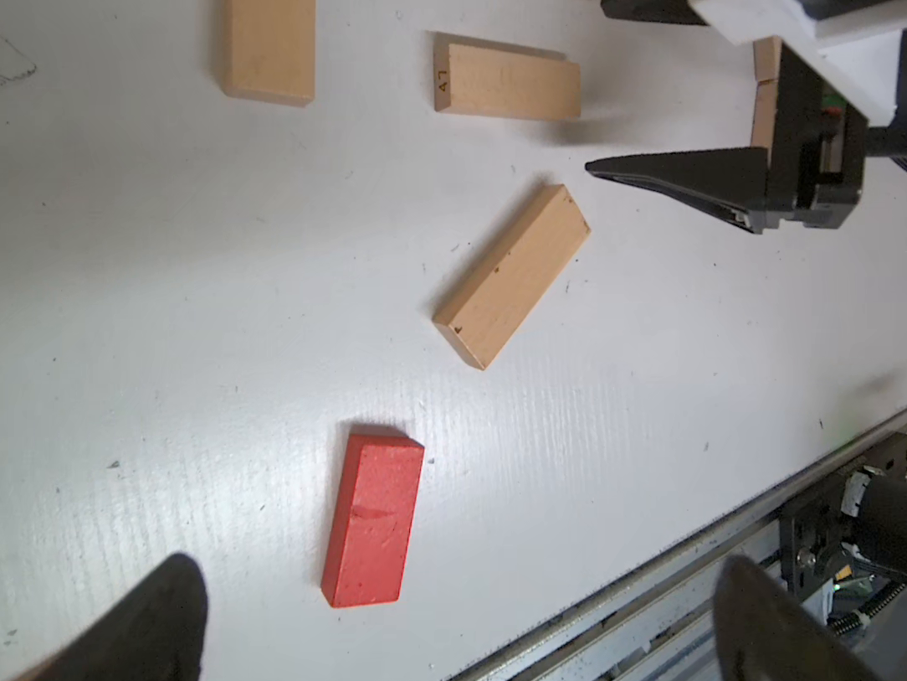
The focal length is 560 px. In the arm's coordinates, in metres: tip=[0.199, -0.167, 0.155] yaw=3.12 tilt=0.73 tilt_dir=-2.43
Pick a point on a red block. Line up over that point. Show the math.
Red block: at (366, 560)
Spot straight below the gripper: (254, 411)
Error right in the picture ≈ 0.039 m
Error up in the picture ≈ -0.059 m
Picture right, in the arm's axes = (cos(yaw), sin(yaw)) = (cos(3.12), sin(3.12)) = (-1.000, 0.022)
Picture up, in the arm's axes = (-sin(yaw), cos(yaw)) = (-0.022, -1.000)
Move = error right · picture right + error up · picture up = 0.039 · (-1.000, 0.022) + (-0.059) · (-0.022, -1.000) = (-0.038, 0.060) m
Target = tip + move = (0.199, -0.167) + (-0.038, 0.060) = (0.161, -0.107) m
Distance to move = √((-0.038)² + 0.060²) = 0.071 m
Lined up to begin with (within 0.02 m)? 0.071 ≥ 0.02, so no
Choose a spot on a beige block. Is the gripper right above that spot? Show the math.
Beige block: at (499, 292)
Spot straight below the gripper: (254, 411)
Error right in the picture ≈ 0.101 m
Error up in the picture ≈ 0.039 m
Picture right, in the arm's axes = (cos(yaw), sin(yaw)) = (cos(3.12), sin(3.12)) = (-1.000, 0.022)
Picture up, in the arm's axes = (-sin(yaw), cos(yaw)) = (-0.022, -1.000)
Move = error right · picture right + error up · picture up = 0.101 · (-1.000, 0.022) + 0.039 · (-0.022, -1.000) = (-0.102, -0.037) m
Target = tip + move = (0.199, -0.167) + (-0.102, -0.037) = (0.097, -0.204) m
Distance to move = √((-0.102)² + (-0.037)²) = 0.109 m
Lined up (within 0.02 m)? 0.109 ≥ 0.02, so no
